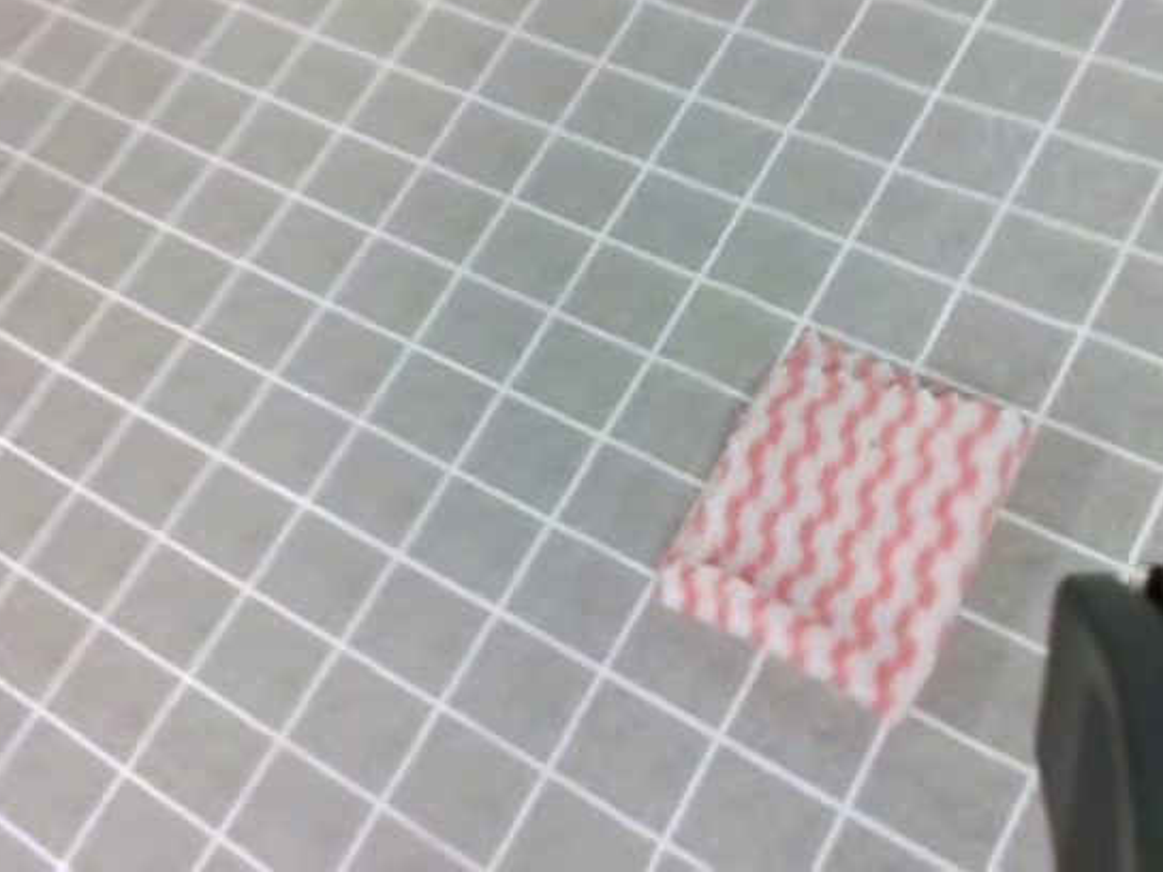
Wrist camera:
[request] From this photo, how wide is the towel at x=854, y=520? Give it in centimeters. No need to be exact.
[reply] approx. 10 cm
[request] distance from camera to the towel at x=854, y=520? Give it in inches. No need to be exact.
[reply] approx. 18 in
